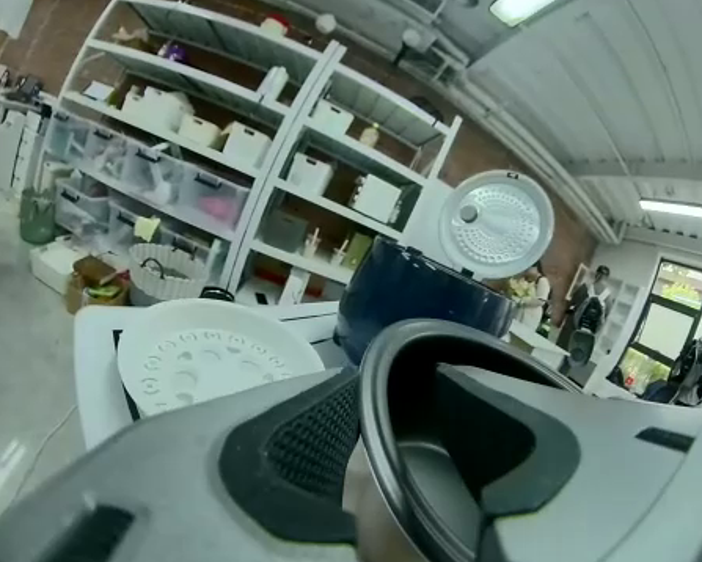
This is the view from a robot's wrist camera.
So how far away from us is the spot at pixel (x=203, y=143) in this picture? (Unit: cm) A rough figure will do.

127

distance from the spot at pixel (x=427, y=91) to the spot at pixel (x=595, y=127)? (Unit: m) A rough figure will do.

1.76

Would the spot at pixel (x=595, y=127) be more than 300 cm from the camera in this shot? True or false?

False

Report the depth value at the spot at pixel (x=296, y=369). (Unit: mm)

316

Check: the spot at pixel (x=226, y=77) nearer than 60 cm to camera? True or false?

False

